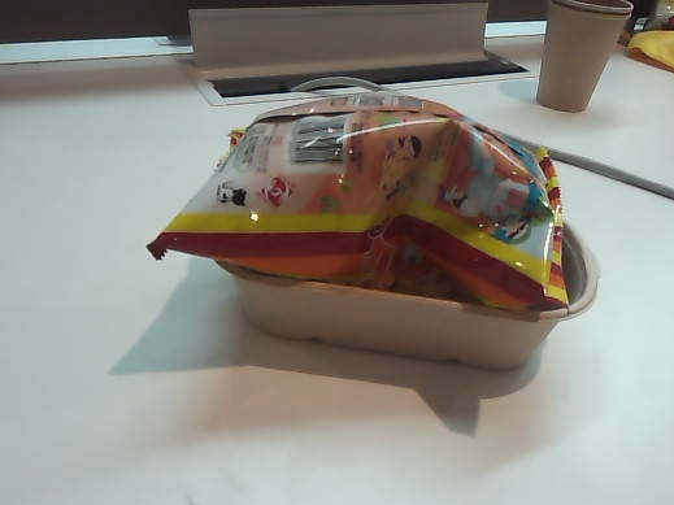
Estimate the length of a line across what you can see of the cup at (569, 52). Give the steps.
Actual size: about 6.3 cm
Edge pixels: (542, 49), (608, 57)
Apparent size = sqrt((608 - 542)^2 + (57 - 49)^2) = 66 px
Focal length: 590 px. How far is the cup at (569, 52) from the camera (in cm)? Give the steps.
Depth = focal length * actual size / apparent size = 590 * 6.3 / 66 = 56.3 cm
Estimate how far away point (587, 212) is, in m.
0.435
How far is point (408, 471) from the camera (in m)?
0.243
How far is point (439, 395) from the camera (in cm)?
27.8
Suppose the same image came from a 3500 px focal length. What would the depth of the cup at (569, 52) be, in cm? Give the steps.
Depth = focal length * actual size / apparent size = 3500 * 6.3 / 66 = 334.1 cm
